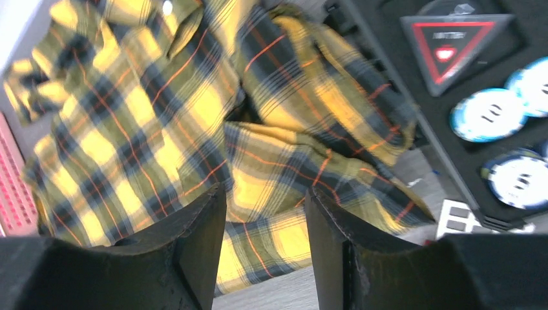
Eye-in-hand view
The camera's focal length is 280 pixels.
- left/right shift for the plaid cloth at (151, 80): 164 millimetres to the left.
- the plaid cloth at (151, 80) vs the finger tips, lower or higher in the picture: Higher.
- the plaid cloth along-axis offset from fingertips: 255 millimetres.
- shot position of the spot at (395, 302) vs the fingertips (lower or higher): Lower.
